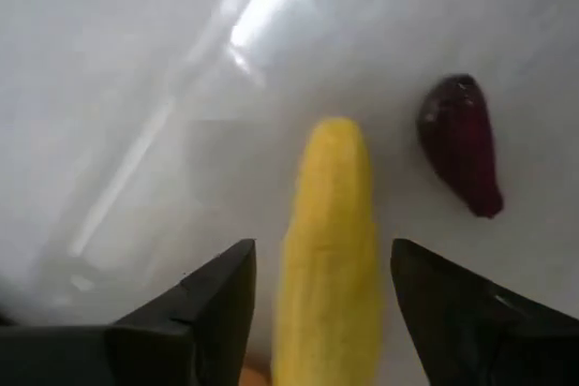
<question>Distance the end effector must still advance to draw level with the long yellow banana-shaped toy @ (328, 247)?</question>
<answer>9 mm in the pointing direction.</answer>
